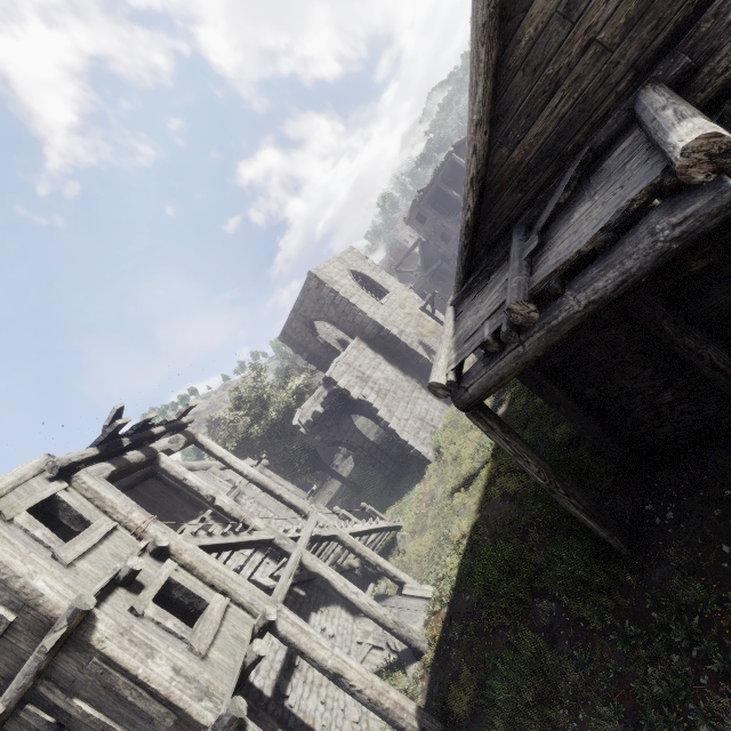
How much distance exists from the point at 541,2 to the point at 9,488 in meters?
11.4

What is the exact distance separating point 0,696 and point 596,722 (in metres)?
9.34

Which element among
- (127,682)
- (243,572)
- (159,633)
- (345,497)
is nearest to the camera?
(127,682)

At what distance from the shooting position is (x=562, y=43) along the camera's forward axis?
477 centimetres

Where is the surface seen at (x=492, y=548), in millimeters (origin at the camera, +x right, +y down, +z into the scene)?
(3623, 5215, 10398)

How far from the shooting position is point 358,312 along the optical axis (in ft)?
71.1

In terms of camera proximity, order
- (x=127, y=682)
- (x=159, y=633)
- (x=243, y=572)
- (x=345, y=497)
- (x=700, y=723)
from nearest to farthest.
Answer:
(x=700, y=723) < (x=127, y=682) < (x=159, y=633) < (x=243, y=572) < (x=345, y=497)

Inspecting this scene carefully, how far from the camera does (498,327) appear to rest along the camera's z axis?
5547 millimetres

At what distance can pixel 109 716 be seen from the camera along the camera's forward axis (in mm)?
5730

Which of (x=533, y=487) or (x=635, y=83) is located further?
(x=533, y=487)

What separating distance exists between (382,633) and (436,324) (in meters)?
17.8

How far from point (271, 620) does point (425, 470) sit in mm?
11722

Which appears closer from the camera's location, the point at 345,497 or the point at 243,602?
the point at 243,602

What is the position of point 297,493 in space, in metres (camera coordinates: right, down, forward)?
(-3.27, 6.19, 17.59)

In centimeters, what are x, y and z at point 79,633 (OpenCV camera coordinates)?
(-443, 415, 566)

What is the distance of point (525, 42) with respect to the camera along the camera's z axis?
4891 mm

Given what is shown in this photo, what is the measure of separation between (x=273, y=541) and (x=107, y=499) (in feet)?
14.0

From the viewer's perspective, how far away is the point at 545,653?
690 centimetres

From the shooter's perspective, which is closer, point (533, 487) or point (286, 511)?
point (533, 487)

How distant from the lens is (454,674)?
338 inches

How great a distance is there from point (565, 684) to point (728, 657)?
2501 mm

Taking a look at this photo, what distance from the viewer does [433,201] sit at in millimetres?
34125

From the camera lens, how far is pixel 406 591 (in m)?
12.1
